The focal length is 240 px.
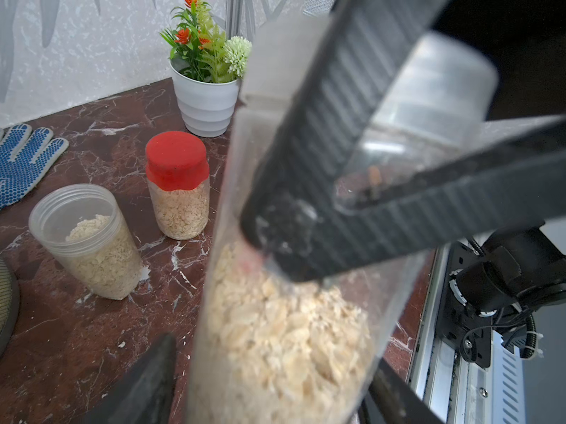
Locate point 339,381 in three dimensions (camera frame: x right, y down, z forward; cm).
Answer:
(1.4, 4.1, 6.2)

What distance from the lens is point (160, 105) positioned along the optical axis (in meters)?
0.512

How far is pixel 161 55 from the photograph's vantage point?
22.86 inches

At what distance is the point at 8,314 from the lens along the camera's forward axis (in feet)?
0.724

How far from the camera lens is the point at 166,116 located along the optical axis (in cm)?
49.6

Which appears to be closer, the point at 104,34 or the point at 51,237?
the point at 51,237

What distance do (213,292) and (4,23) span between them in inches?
22.85

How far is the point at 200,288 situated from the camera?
1.004 feet

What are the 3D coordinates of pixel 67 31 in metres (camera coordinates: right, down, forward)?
(-0.396, -0.309, 0.403)

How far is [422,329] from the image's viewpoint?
14.30 inches

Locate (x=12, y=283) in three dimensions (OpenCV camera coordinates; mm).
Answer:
(-295, 73, 236)

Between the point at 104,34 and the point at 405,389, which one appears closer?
the point at 405,389

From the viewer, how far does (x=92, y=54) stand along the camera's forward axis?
0.453m

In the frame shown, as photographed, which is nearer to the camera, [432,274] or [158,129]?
[432,274]

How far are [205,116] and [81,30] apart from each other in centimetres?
28.0

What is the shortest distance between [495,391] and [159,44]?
86.8 cm

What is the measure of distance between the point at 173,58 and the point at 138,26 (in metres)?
0.219

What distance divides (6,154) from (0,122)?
0.111 meters

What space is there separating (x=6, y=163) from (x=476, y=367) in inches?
28.86

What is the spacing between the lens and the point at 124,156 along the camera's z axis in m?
0.403

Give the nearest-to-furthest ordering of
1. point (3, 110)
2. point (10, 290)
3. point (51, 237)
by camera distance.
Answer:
point (51, 237) < point (10, 290) < point (3, 110)

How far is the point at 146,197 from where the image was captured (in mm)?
366

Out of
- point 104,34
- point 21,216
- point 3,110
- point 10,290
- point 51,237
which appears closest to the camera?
point 51,237
